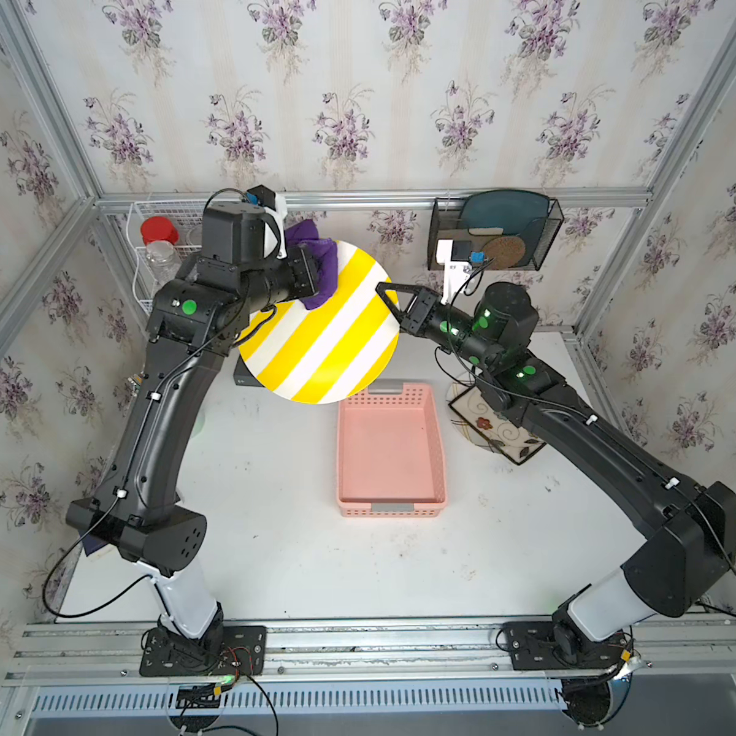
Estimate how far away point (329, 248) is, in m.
0.633
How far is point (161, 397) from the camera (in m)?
0.432
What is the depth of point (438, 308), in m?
0.619
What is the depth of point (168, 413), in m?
0.433
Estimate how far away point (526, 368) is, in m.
0.576
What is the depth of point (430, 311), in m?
0.609
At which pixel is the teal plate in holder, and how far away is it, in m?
(515, 214), 0.939 m
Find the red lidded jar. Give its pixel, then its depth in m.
(152, 229), 0.928 m
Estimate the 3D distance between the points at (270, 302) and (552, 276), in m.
0.886
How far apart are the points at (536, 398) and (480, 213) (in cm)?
54.9
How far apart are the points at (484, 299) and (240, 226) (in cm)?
29.2
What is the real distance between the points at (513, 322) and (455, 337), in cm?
10.0
